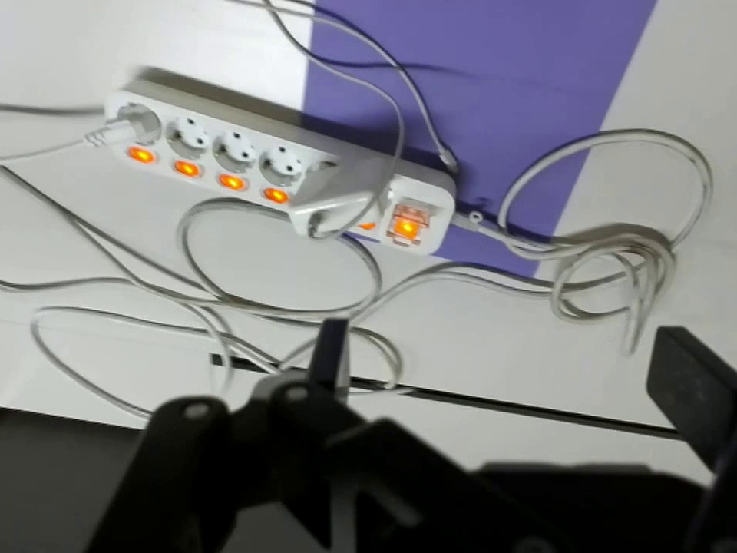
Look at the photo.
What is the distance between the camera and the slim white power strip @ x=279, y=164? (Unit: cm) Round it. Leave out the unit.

52

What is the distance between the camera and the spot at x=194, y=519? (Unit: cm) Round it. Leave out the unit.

8

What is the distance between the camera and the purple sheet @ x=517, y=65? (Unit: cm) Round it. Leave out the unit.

46

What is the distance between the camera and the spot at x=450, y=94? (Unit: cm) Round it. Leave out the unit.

48

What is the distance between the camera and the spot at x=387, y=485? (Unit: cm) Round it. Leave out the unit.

8

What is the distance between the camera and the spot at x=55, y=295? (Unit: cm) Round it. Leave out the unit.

69

